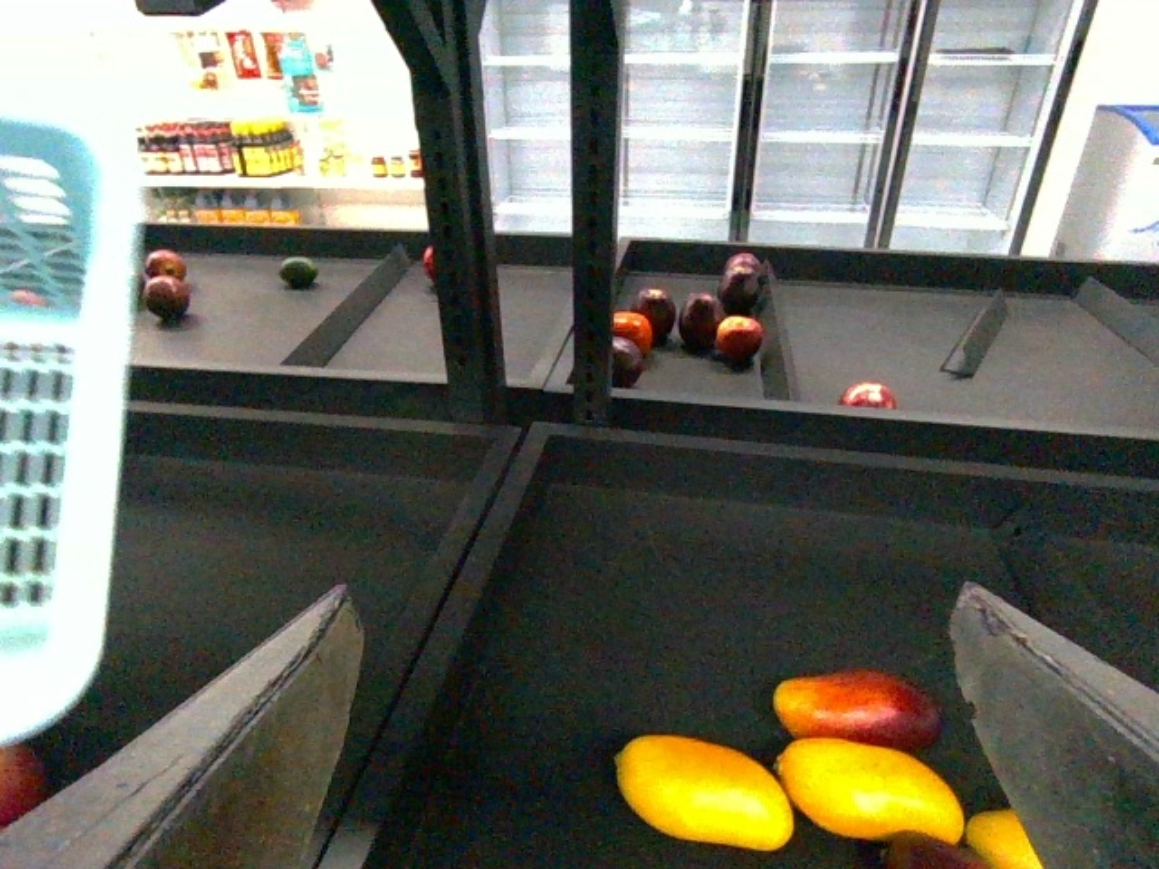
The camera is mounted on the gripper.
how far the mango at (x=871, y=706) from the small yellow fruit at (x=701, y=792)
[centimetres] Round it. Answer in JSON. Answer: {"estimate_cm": 15}
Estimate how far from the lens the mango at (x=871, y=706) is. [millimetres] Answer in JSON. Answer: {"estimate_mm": 533}
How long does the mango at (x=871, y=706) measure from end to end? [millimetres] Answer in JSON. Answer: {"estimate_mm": 122}
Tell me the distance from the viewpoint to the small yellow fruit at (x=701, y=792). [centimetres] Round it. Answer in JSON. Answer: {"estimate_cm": 48}
